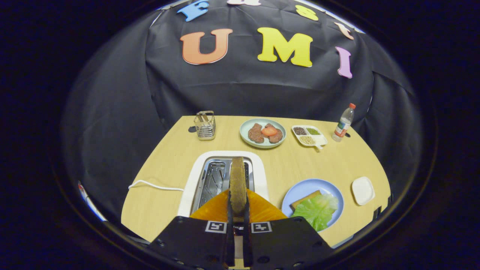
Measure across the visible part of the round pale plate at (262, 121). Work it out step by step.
True size ≈ 20.5 cm
Opposite edges: (240, 133), (286, 133)
Apparent size = 286 - 240 = 46 px
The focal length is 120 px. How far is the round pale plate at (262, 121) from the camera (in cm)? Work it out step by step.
Distance = focal length · true size / apparent size = 120 · 20.5 / 46 = 53.5 cm
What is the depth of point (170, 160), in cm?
37.7
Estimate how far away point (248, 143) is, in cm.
46.2
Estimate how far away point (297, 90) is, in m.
0.667
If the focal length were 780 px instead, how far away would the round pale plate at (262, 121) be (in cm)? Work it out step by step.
Distance = focal length · true size / apparent size = 780 · 20.5 / 46 = 347.6 cm
